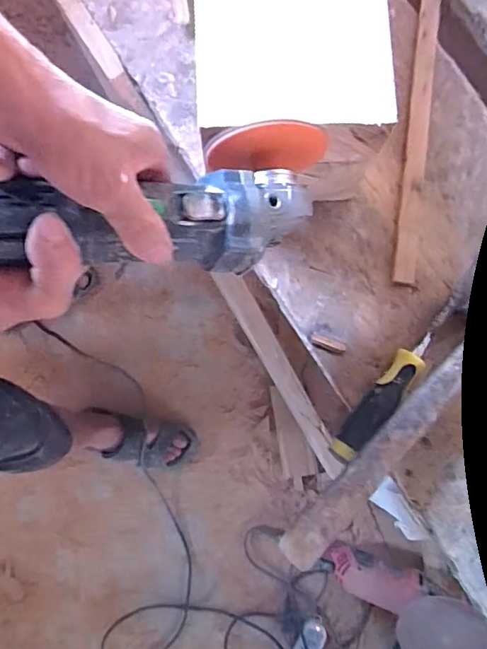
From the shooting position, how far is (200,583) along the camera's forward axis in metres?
1.08

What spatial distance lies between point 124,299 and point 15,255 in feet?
2.88

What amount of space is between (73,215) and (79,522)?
3.260 feet

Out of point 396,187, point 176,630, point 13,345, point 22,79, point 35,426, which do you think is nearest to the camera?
point 22,79

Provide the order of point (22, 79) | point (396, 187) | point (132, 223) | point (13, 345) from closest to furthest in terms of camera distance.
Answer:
point (22, 79) → point (132, 223) → point (396, 187) → point (13, 345)

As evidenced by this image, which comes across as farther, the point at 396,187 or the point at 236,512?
the point at 236,512

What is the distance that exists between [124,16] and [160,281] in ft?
2.18

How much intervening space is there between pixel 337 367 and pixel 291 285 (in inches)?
3.74

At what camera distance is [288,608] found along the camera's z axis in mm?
1105

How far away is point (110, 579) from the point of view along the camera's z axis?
1.10m

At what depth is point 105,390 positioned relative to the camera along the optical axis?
1.18 meters

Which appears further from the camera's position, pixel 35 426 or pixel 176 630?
pixel 176 630

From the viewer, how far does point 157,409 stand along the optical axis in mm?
1169

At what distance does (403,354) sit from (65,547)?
968mm

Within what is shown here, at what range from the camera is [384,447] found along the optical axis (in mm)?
452

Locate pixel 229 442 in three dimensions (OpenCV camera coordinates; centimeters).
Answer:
(-3.2, 27.1, 115.2)

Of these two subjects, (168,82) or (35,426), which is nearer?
(168,82)

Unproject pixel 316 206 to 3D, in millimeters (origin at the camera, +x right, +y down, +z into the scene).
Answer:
(77, -125, 530)

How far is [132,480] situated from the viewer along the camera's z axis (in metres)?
1.12

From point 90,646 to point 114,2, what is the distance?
46.33 inches

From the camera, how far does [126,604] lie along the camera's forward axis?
3.560 ft

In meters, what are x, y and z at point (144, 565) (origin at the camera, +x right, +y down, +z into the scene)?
(-0.215, 0.527, 1.098)

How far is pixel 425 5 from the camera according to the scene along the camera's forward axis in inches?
22.15
